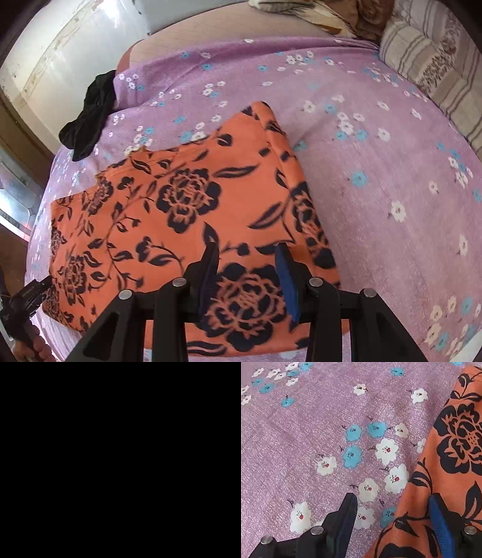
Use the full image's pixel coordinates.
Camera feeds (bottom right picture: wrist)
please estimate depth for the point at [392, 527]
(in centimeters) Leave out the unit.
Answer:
10.4
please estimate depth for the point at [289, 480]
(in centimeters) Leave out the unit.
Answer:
15.4
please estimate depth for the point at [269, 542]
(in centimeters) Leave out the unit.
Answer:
7.3
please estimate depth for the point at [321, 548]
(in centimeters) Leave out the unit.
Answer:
7.4
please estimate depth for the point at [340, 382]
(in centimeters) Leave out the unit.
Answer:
21.8
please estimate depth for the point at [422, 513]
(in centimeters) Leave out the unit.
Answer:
11.0
